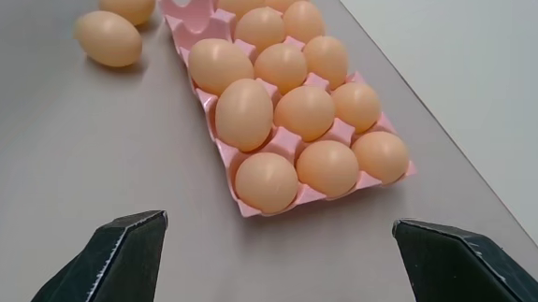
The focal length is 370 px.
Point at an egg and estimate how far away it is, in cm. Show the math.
Pixel: (109, 39)
Endpoints: (100, 62), (116, 14)
Size in the image = sqrt((116 - 100)^2 + (62 - 14)^2) = 51 px
Physical size: about 3.9 cm
Depth = focal length * physical size / size in the image = 370 * 3.9 / 51 = 28.3 cm
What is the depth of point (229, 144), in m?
0.244
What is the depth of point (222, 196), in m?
0.255
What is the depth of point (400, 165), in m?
0.256
